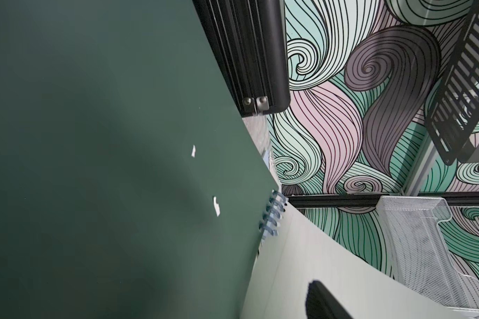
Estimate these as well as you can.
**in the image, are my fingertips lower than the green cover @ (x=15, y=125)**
yes

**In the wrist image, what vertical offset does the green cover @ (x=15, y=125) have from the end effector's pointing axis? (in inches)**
up by 2.6

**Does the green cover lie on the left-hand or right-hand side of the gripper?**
left

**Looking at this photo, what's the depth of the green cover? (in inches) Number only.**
2.5

